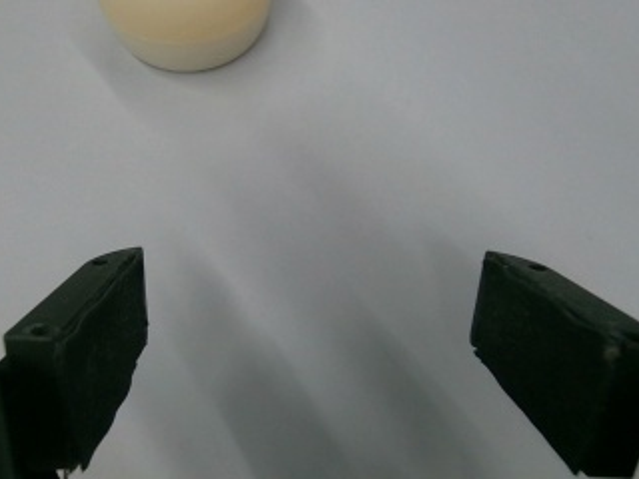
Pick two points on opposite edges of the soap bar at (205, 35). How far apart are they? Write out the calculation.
Actual size ≈ 5.1 cm
Opposite edges: (118, 35), (258, 35)
Size in the image = 258 − 118 = 140 px
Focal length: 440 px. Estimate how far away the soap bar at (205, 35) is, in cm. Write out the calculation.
Depth = focal length × actual size ÷ size in the image = 440 × 5.1 ÷ 140 = 16.0 cm
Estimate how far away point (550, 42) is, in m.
0.181
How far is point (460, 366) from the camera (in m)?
0.139
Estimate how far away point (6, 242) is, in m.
0.149
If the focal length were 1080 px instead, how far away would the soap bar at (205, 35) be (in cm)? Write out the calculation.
Depth = focal length × actual size ÷ size in the image = 1080 × 5.1 ÷ 140 = 39.3 cm
